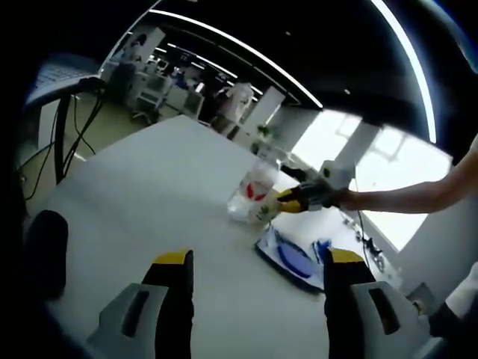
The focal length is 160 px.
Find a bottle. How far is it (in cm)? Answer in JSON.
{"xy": [255, 187], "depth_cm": 30.6}
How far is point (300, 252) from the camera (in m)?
0.366
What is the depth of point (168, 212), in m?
0.235
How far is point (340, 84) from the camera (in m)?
2.753
